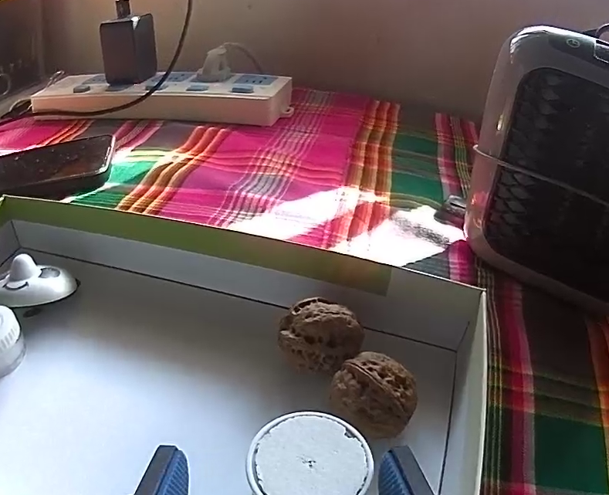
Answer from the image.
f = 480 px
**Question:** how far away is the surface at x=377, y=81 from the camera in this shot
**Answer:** ~48.3 cm

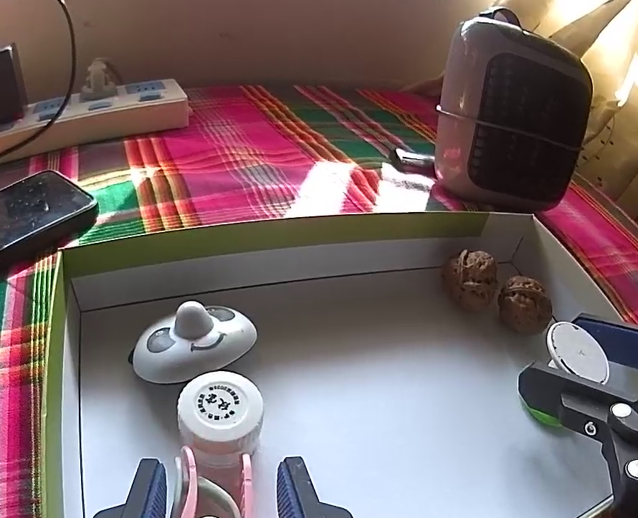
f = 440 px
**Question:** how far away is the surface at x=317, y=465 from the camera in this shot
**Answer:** ~13.3 cm

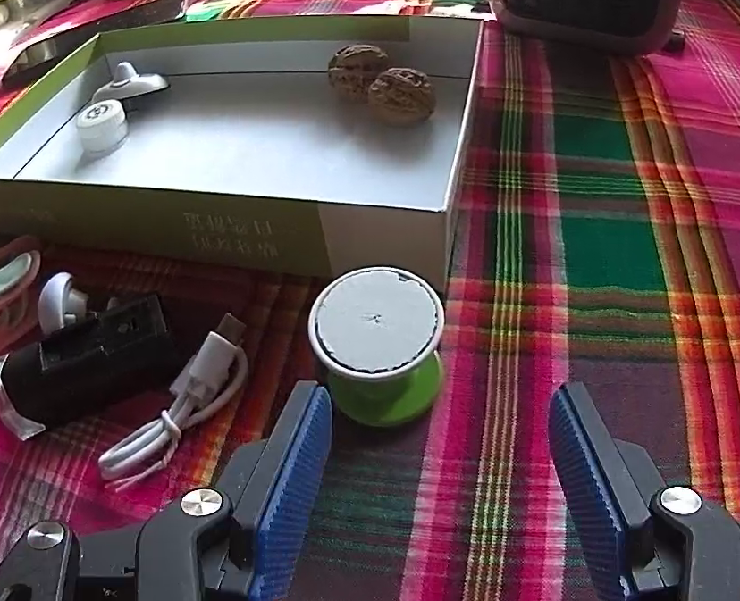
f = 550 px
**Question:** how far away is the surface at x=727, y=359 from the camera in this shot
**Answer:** ~14.8 cm

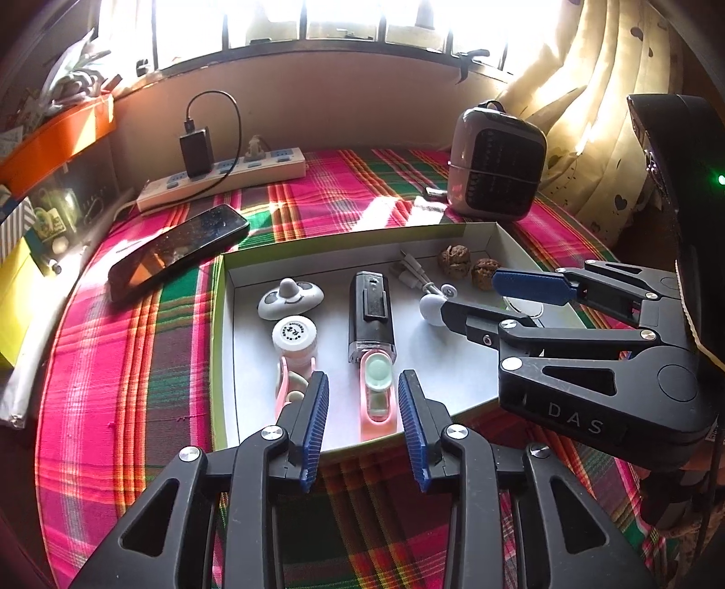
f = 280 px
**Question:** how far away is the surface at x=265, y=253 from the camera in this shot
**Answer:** ~19.4 cm

